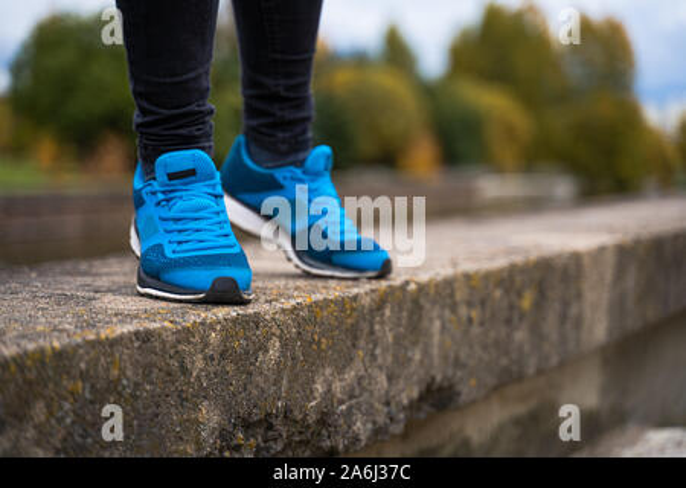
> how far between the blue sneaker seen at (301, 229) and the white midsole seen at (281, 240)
I get 3.1 centimeters.
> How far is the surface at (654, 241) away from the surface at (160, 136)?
My estimate is 85.6 centimeters.
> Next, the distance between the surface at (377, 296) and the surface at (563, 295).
Best guess: 35.8 centimeters.
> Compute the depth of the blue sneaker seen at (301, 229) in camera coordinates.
The depth is 114.1 centimeters.
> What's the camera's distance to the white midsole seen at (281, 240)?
Roughly 116.1 centimeters from the viewpoint.
